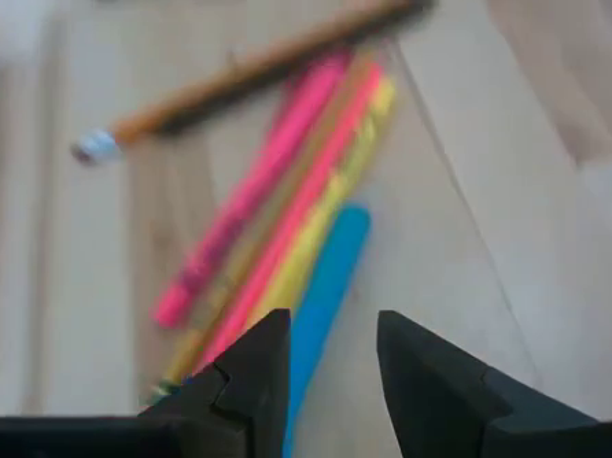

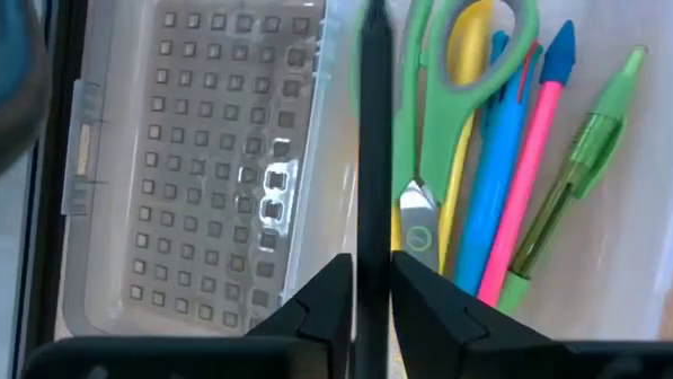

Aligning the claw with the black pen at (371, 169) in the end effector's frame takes 0.001 m to the left and 0.030 m up.
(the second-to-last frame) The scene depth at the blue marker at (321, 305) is 0.146 m.
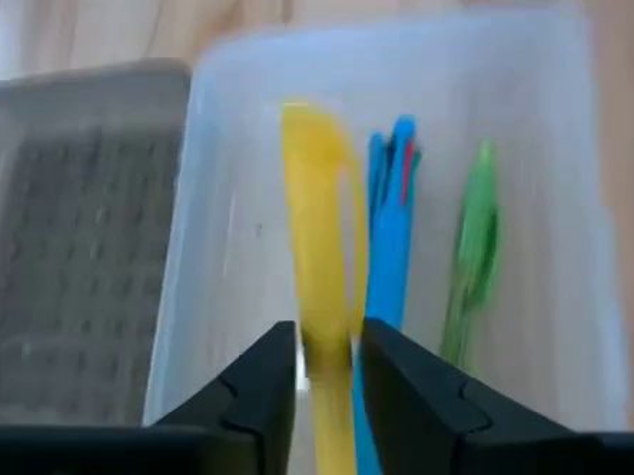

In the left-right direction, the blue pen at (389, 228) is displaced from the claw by 0.026 m to the right.
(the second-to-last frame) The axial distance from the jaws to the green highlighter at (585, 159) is 0.041 m.
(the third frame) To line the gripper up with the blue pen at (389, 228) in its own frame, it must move 0.010 m up.
